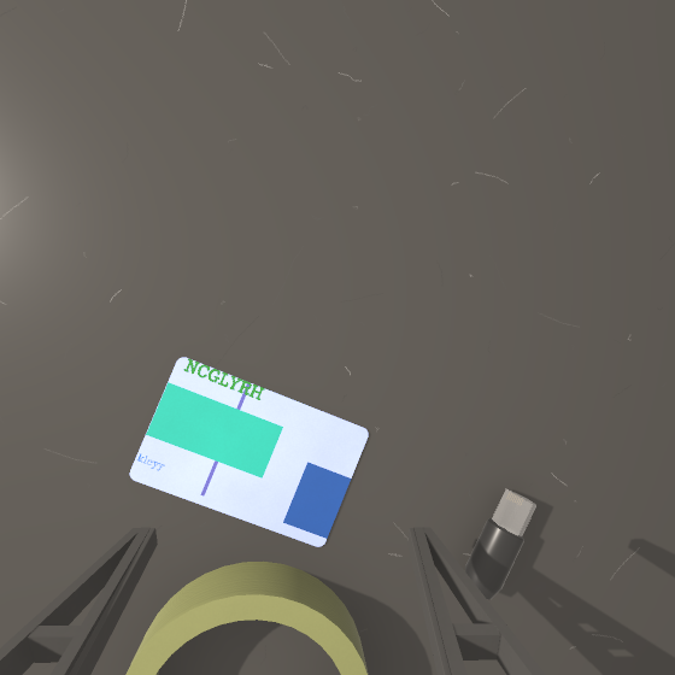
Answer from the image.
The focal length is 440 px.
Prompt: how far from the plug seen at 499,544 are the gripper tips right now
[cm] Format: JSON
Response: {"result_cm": 12.3}

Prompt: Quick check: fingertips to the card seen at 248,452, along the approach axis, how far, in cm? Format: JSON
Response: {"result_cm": 8.2}

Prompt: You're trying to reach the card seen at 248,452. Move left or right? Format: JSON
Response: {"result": "left"}

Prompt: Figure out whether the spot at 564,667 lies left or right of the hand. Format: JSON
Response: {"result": "right"}

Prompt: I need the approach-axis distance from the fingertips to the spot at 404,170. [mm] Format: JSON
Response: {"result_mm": 123}

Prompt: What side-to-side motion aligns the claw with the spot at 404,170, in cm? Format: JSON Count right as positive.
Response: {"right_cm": 4.3}

